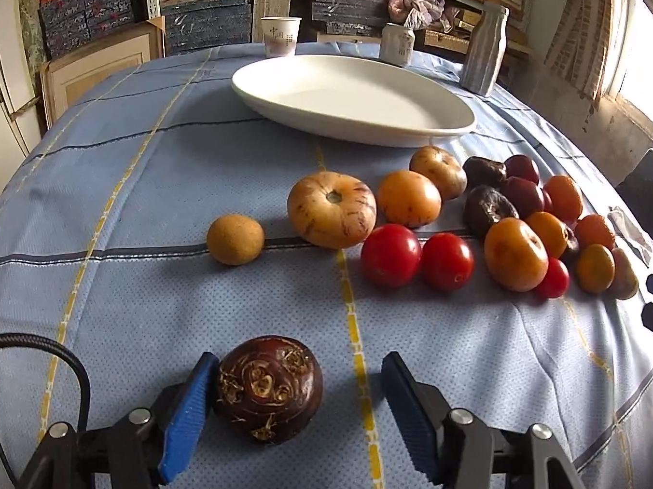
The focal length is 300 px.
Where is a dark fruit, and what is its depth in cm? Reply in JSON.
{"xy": [270, 378], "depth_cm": 9.4}
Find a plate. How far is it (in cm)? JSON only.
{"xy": [358, 100], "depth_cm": 28.2}
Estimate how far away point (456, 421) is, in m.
0.066
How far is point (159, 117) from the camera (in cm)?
26.3
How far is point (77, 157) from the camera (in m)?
0.220
